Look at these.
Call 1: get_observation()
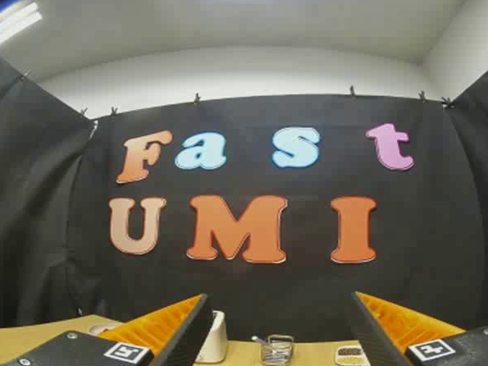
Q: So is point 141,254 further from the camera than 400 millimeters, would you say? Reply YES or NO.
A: YES
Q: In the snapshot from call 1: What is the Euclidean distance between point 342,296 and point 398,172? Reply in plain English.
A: Roughly 515 millimeters.
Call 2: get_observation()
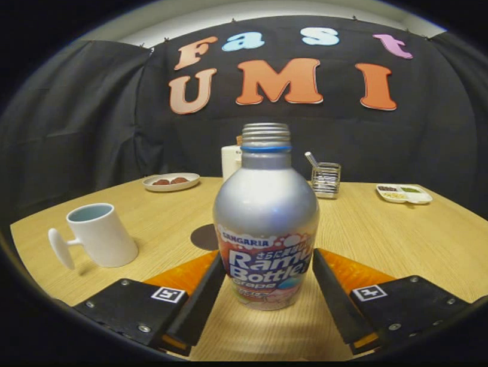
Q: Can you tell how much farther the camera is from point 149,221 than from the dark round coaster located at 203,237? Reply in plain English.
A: Roughly 49 millimeters farther from the camera.
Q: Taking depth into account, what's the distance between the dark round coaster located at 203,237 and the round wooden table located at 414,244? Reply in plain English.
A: I get 329 millimeters.
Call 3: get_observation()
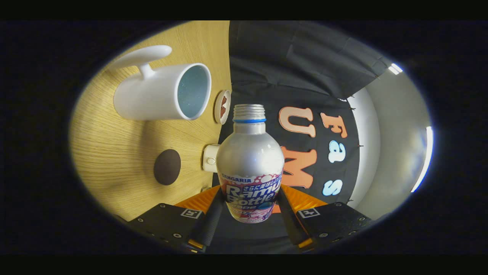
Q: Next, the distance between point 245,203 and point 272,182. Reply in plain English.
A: Close to 36 millimeters.
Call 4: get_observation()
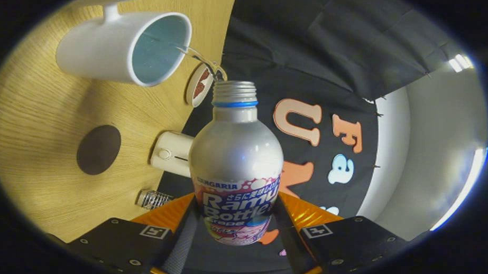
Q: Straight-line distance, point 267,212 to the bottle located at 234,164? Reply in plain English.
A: About 61 millimeters.
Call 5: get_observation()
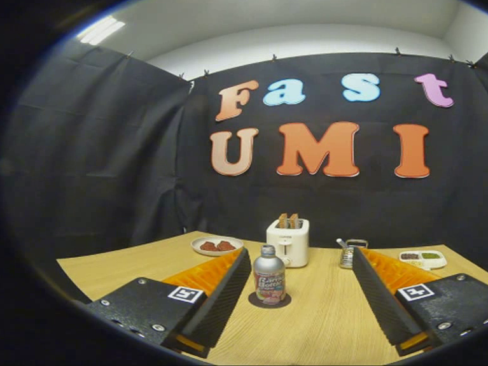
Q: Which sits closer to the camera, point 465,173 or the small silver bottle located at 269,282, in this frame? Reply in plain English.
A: I'd say the small silver bottle located at 269,282.
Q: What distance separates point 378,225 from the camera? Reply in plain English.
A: Around 683 millimeters.
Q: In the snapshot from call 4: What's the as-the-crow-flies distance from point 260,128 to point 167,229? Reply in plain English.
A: Approximately 88 millimeters.
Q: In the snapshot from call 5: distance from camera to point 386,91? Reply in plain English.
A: Depth: 625 millimeters.
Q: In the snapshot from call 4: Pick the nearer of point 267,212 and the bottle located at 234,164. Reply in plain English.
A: Going with the bottle located at 234,164.
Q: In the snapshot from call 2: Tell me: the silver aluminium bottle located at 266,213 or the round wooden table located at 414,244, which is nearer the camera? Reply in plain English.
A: Looks like the silver aluminium bottle.
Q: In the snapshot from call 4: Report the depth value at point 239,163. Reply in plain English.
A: Estimated at 94 millimeters.
